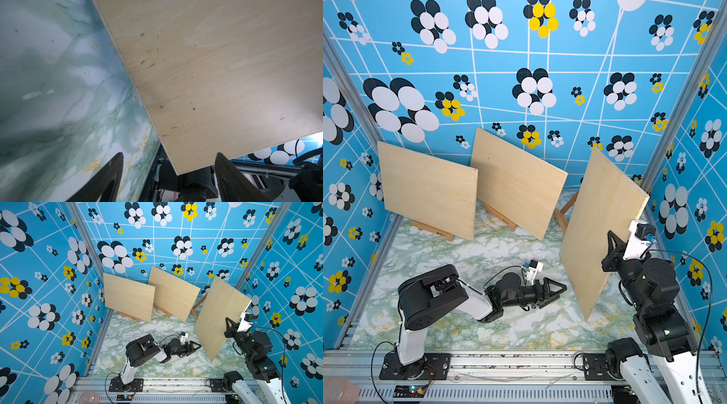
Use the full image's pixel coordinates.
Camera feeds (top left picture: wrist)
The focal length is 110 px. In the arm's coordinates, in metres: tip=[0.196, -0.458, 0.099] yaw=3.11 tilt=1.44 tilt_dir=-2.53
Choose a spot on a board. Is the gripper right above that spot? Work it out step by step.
Board: pixel (218, 79)
Where the gripper would land: (89, 154)
Offset right in the image: about 0.033 m
Offset up in the image: about 0.072 m
Image right, in the arm's axes = (cos(yaw), sin(yaw)) = (cos(3.11), sin(3.11)) = (-1.000, 0.032)
Image up, in the arm's axes = (-sin(yaw), cos(yaw)) = (-0.032, -1.000)
Move = offset right * image right + offset up * image up = 0.033 * (-1.000, 0.032) + 0.072 * (-0.032, -1.000) = (-0.035, -0.071) m
New position = tip + move = (0.196, -0.458) + (-0.035, -0.071) = (0.161, -0.529) m
Length of the move = sqrt((-0.035)^2 + (-0.071)^2) = 0.079 m
Lined up (within 0.02 m)? 0.079 >= 0.02, so no
